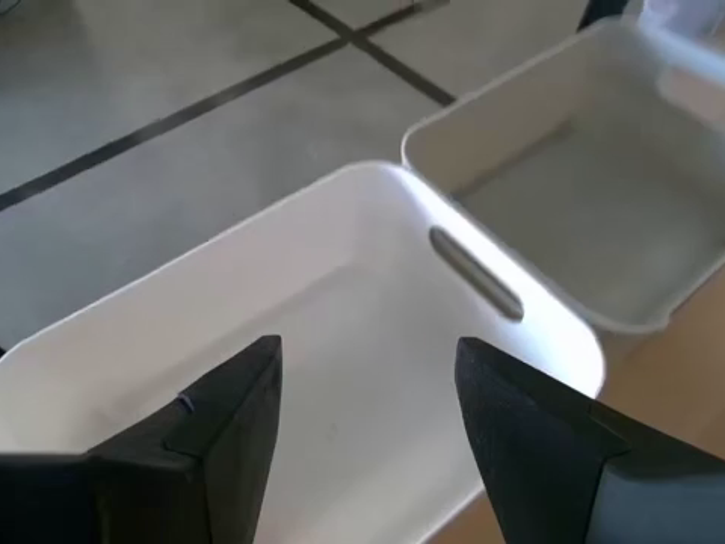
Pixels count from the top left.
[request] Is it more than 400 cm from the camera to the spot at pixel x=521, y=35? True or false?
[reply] False
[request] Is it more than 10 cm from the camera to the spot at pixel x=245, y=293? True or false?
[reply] True
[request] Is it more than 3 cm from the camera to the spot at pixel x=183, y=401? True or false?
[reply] True
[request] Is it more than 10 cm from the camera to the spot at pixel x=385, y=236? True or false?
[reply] True
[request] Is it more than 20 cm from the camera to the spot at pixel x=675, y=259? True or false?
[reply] True
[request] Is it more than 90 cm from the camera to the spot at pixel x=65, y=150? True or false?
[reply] True
